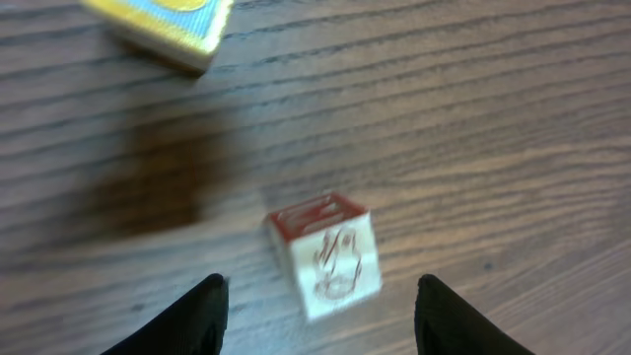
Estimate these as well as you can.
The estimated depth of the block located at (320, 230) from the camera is 10.3cm.
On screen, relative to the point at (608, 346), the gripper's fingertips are higher.
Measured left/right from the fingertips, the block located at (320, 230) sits 0.2cm to the right.
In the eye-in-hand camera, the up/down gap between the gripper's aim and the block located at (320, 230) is 1.2cm up.
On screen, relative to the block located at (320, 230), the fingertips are lower.
